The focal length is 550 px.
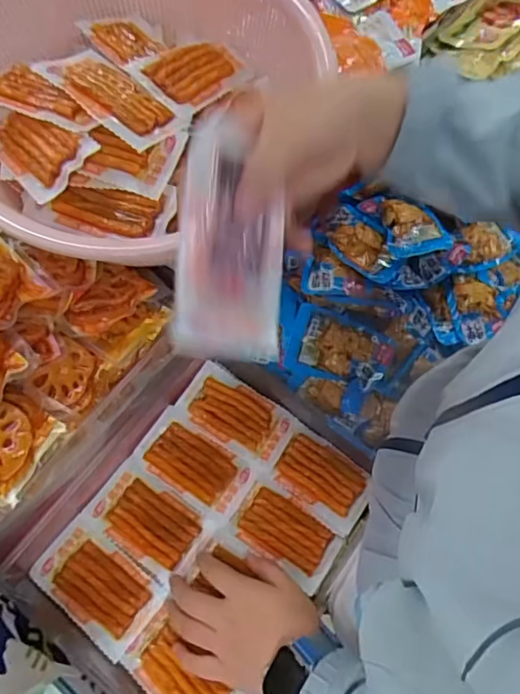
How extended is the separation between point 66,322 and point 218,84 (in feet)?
0.858

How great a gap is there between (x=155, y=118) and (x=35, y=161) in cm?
10.4

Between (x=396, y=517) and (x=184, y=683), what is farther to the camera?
(x=184, y=683)

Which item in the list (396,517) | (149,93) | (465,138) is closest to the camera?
(465,138)

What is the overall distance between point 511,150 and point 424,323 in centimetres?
25.1

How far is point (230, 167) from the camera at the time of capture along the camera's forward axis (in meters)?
0.298

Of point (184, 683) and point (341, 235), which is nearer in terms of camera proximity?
point (184, 683)

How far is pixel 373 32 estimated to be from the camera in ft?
1.862

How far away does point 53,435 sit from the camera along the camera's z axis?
45.1 cm

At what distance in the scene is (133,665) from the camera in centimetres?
51.1

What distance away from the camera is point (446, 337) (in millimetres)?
567

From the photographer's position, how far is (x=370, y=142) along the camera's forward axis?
0.333m

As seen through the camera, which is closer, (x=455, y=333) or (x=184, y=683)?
(x=184, y=683)

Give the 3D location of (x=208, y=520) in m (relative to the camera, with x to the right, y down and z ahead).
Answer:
(-0.050, 0.171, 0.558)

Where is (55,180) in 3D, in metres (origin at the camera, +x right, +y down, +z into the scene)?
(-0.164, -0.134, 0.443)

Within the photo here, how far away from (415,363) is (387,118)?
0.988ft

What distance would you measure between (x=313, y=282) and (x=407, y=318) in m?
0.106

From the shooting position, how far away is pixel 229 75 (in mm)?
522

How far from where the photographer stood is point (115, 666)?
0.513 meters

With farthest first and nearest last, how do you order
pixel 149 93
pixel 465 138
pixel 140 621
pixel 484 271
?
1. pixel 484 271
2. pixel 140 621
3. pixel 149 93
4. pixel 465 138

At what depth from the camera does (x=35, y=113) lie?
1.494ft

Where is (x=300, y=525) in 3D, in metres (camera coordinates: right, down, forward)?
(0.040, 0.174, 0.549)

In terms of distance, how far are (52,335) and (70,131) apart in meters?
0.169
